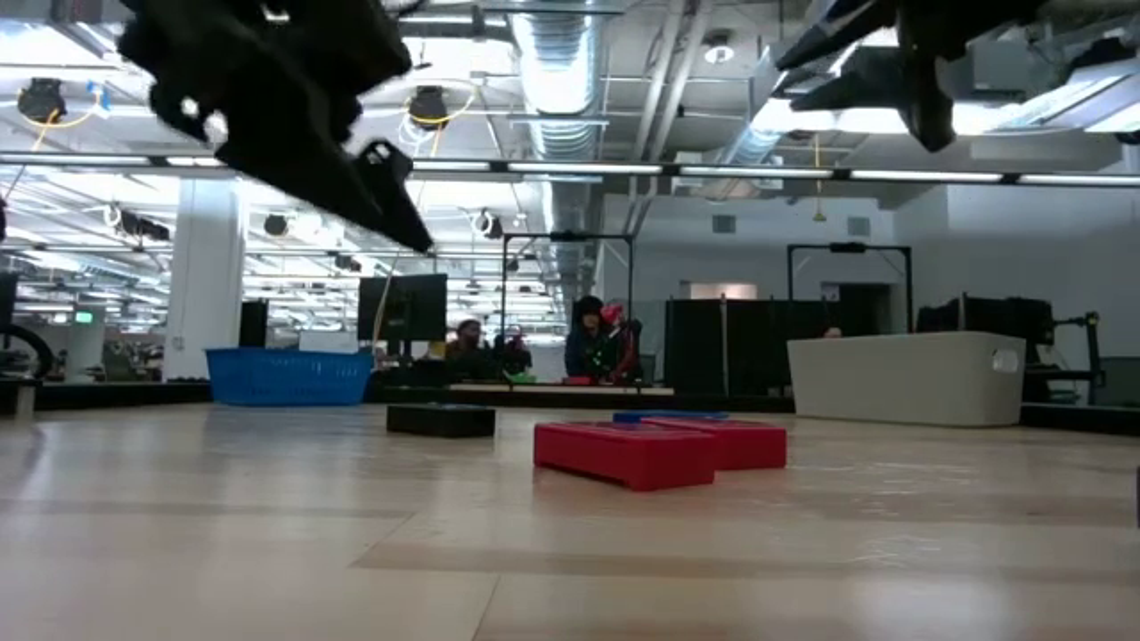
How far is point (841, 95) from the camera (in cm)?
40.4
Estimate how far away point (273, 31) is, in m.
0.322
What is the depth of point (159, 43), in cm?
35.8
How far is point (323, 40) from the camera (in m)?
0.318
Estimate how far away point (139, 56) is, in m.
0.355
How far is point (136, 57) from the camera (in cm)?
35.5
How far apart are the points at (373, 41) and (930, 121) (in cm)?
37.0
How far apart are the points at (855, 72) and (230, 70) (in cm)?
39.7
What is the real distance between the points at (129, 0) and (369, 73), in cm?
16.3
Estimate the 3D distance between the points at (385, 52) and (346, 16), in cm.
2.9
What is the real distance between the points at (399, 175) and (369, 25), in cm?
9.3
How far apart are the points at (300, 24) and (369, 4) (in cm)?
4.1
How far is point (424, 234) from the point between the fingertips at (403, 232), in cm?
3.2
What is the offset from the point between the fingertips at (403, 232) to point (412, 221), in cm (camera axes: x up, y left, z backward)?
1.2, 0.4, -3.4
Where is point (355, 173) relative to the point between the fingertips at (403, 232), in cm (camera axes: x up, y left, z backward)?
2.5, 1.5, 3.4
